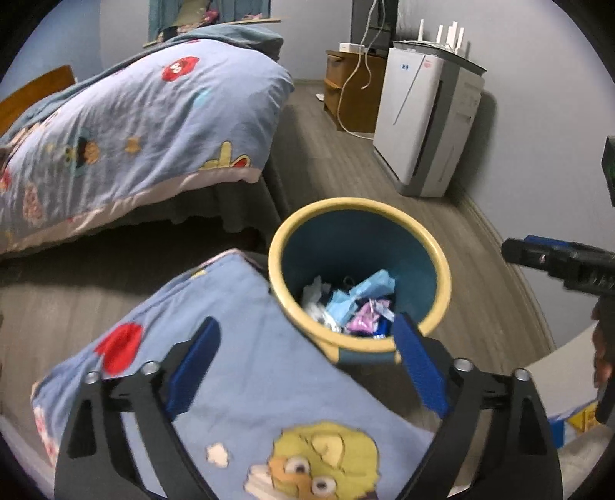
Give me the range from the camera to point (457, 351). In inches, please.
19.0
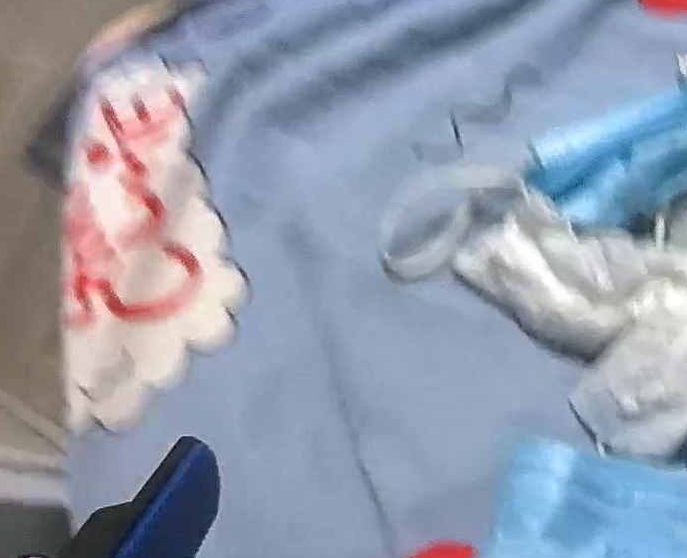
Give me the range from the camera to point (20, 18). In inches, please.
26.4
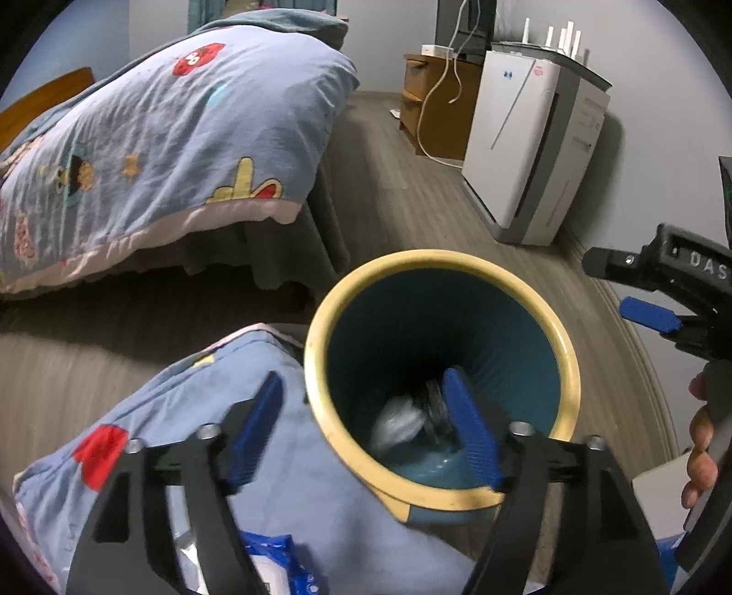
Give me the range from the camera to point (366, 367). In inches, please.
14.9
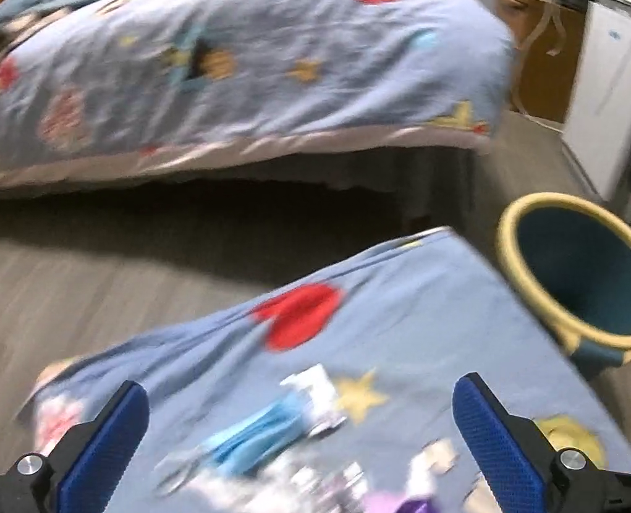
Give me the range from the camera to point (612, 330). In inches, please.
17.3
